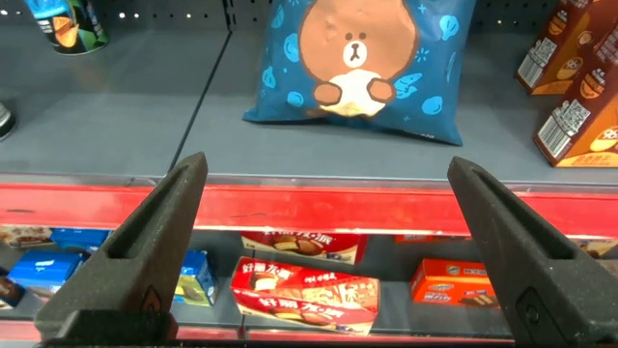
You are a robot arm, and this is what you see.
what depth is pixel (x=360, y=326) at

56.7 centimeters

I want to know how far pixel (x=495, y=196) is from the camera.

9.8 centimeters

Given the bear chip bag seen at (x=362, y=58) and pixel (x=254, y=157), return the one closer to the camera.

the bear chip bag seen at (x=362, y=58)

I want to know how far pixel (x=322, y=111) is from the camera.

28.3 centimeters

